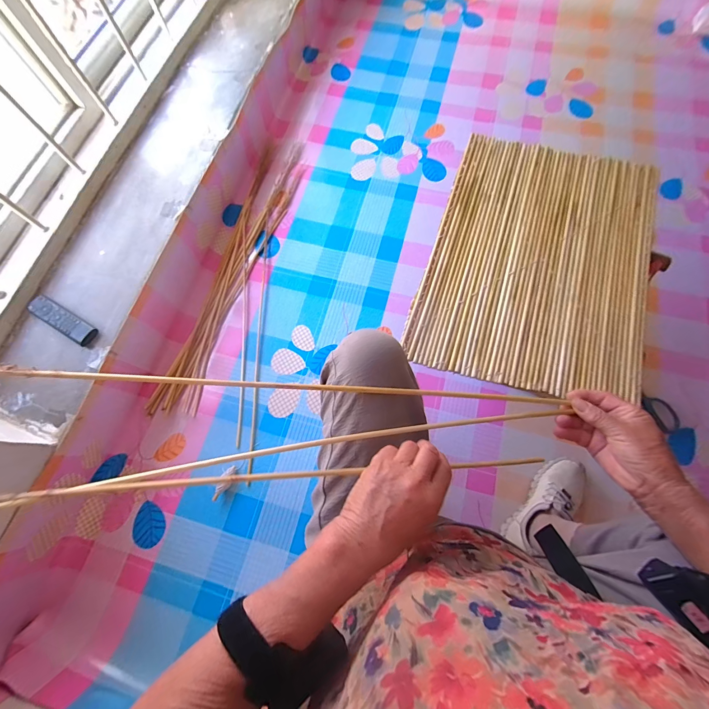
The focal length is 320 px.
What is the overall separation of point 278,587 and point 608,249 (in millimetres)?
659

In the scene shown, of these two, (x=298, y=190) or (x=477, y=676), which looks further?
(x=298, y=190)

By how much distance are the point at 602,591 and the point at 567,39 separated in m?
1.53

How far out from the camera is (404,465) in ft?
1.01

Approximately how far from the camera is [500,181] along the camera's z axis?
0.59 m

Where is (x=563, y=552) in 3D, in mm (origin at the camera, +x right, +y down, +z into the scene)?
(273, 259, 424)

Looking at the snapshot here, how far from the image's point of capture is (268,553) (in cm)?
67.1

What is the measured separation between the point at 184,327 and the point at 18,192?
1.301 feet

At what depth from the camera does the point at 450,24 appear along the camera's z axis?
1.09 meters

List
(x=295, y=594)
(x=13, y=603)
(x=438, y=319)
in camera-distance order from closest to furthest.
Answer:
(x=295, y=594) → (x=438, y=319) → (x=13, y=603)

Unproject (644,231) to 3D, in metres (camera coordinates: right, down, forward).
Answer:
(0.479, -0.203, 0.536)

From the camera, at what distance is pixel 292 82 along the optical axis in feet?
3.45

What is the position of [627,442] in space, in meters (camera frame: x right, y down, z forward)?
(0.285, 0.092, 0.339)

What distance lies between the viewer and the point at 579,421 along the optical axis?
0.39 metres

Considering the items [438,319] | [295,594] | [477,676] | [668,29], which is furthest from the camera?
[668,29]

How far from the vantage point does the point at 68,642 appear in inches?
23.42

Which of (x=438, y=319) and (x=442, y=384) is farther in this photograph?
(x=442, y=384)

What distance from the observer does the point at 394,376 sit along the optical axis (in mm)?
376

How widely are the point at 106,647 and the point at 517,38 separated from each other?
1.91 m

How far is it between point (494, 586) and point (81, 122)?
1154mm

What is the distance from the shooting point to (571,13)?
103.2 cm

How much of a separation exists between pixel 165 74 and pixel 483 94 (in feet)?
3.02

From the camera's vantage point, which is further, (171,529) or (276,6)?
(276,6)
